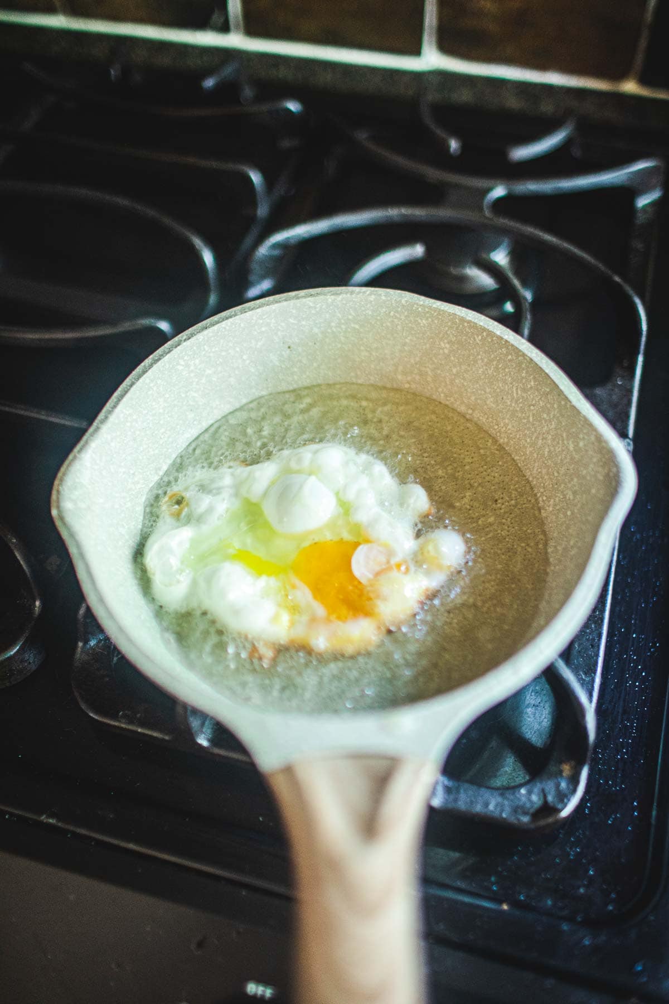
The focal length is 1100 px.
[request] How long is the fried egg please? [centimeters]
[reply] 11.4
[request] distance from camera to the fried egg? [centimeters]
[reply] 39.5
[request] The pan rim — depth? [centimeters]
[reply] 30.4
[request] Can you estimate how wide the pan rim actually is? [centimeters]
[reply] 15.4
